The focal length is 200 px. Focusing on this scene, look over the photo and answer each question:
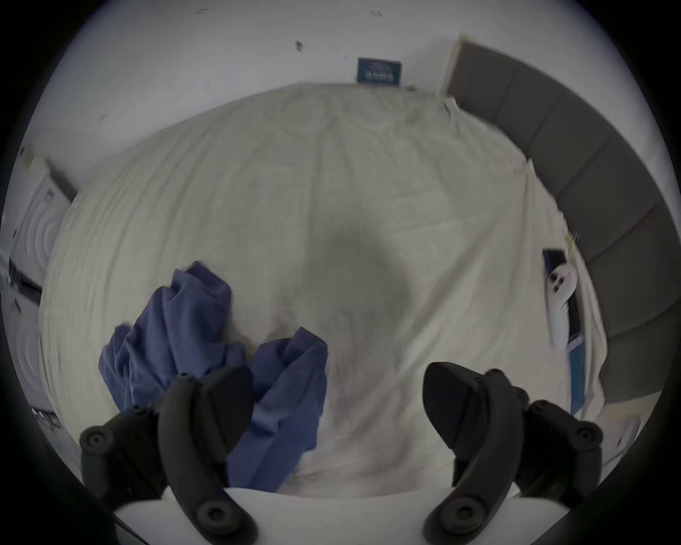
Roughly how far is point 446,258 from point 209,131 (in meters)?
0.581

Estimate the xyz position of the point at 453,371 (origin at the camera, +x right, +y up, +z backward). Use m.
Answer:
(0.052, -0.045, -0.077)

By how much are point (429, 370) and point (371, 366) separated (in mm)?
96

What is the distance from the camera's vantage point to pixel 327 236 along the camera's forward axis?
230 mm

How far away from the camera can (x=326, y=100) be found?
0.398m

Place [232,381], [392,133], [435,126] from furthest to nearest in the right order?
[435,126] → [392,133] → [232,381]

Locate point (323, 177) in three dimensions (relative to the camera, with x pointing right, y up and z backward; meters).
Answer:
(-0.025, 0.137, -0.268)

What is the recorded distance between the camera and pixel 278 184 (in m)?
0.262

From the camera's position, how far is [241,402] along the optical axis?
3.15 inches

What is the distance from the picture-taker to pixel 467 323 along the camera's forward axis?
0.631ft

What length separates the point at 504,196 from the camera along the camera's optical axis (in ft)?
0.863

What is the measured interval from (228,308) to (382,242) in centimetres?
18.7

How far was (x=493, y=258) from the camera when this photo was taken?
0.219m

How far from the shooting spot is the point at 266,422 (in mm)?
113

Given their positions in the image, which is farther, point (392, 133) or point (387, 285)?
point (392, 133)

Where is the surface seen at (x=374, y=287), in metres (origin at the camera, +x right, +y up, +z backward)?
(0.035, -0.016, -0.209)

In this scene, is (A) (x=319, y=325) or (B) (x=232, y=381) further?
(A) (x=319, y=325)

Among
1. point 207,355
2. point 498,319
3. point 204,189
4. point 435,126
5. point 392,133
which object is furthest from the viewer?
point 435,126

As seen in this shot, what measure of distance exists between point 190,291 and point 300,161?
0.791 ft

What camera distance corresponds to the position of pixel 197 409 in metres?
0.048

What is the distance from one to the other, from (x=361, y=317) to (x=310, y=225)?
0.122m

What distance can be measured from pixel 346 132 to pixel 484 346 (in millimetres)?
403

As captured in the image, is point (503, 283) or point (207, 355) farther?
point (503, 283)
